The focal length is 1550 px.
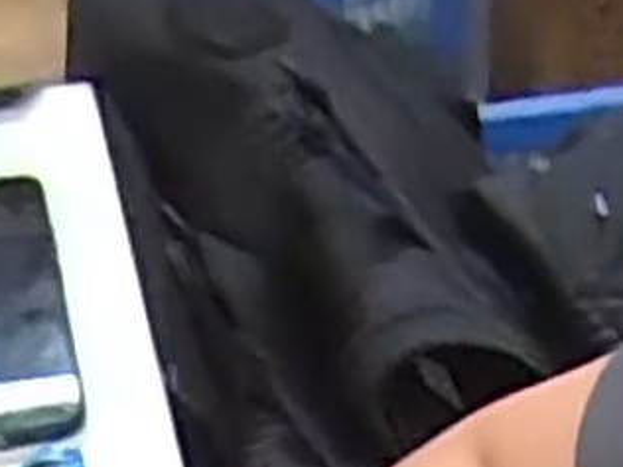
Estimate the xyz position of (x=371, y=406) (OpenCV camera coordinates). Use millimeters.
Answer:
(30, 87, 772)

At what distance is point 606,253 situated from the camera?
0.858 meters

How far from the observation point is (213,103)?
907mm

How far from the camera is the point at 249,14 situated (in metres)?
0.994

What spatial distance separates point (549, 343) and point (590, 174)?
0.129 metres

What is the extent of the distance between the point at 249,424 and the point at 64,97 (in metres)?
0.211

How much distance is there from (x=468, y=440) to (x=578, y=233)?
0.466m

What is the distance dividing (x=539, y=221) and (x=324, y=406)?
0.185m

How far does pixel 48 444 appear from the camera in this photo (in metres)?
0.609

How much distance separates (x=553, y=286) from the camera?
0.884 meters

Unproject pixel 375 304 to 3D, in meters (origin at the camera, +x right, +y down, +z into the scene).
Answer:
(0.031, 0.034, 0.741)

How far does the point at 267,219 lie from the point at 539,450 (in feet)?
1.441

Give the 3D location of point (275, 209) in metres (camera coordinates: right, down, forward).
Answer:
(-0.021, -0.013, 0.874)

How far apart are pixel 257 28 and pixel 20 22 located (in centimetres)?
16.3

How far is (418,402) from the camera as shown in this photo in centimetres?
79.9

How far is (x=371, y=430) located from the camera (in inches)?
31.03

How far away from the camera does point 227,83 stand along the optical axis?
934 mm

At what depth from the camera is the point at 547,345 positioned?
2.672 ft
